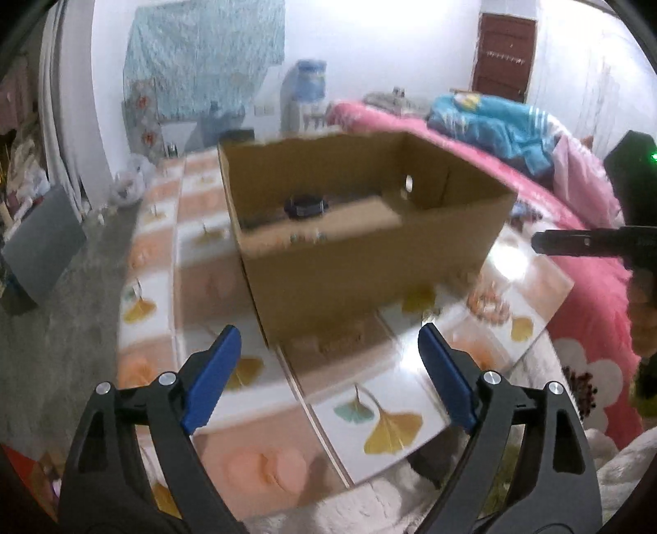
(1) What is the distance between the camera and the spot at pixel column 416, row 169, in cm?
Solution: Estimated at 37.0cm.
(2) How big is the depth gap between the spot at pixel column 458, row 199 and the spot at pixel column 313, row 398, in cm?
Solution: The spot at pixel column 458, row 199 is 13.6cm farther back.
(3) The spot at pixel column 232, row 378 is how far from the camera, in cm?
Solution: Depth: 18.2cm.
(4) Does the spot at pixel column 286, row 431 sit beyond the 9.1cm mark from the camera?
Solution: Yes
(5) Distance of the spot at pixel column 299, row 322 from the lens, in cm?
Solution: Estimated at 20.3cm.
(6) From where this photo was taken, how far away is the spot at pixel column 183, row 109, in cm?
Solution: Somewhere near 147.6cm.
